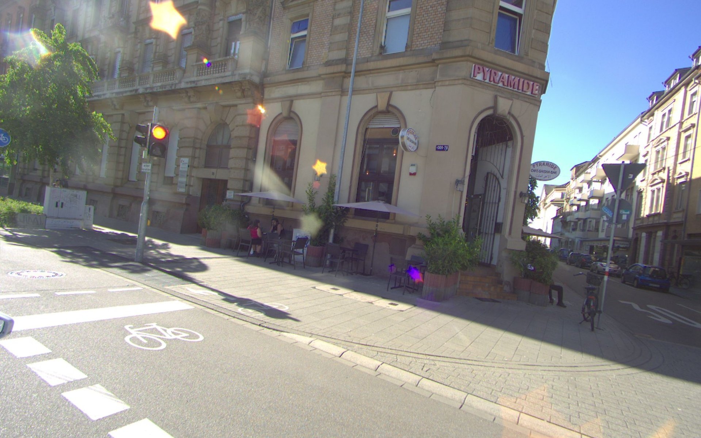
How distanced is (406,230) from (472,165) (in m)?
2.59

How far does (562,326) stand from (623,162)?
3.80m

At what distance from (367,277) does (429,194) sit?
2941 mm

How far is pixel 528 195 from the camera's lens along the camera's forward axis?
10.4m

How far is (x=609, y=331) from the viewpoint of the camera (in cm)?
826

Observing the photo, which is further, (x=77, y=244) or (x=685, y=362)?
(x=77, y=244)

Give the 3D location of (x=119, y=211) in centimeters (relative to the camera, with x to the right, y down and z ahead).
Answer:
(-1246, -89, 1930)

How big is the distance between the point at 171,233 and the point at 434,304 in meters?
12.6

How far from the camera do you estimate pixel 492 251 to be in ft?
36.0

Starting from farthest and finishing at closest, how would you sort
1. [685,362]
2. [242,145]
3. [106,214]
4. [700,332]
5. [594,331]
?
1. [106,214]
2. [242,145]
3. [700,332]
4. [594,331]
5. [685,362]

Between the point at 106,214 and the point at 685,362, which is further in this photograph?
the point at 106,214

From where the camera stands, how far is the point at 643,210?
32947 mm

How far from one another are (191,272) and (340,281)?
361 cm

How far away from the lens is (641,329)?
9.28 m

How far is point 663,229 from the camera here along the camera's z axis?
28.4m

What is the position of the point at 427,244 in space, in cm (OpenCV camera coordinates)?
(207, 41, 987)

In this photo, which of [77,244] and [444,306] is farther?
[77,244]

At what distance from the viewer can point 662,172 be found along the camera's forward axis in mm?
29792

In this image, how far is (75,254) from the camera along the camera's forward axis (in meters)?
8.81

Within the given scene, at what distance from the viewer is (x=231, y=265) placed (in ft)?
31.8

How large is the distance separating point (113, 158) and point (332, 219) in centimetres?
1542

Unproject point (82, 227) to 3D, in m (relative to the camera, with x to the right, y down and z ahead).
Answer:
(-10.38, -0.03, 13.88)

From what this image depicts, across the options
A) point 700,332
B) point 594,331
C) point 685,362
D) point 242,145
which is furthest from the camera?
point 242,145
